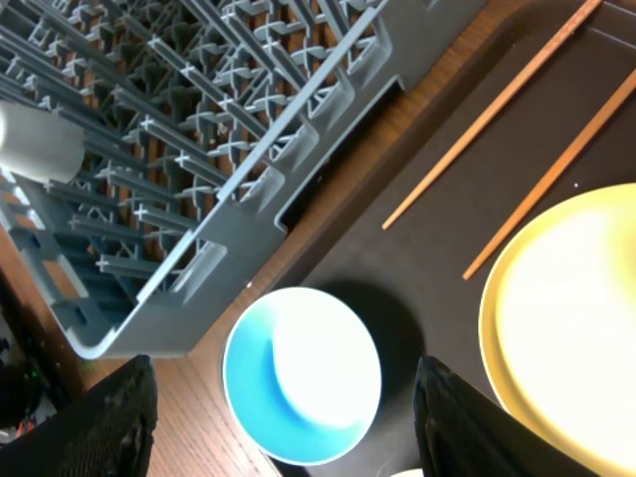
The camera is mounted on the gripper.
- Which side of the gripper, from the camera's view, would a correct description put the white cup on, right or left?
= left
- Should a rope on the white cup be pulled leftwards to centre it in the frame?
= no
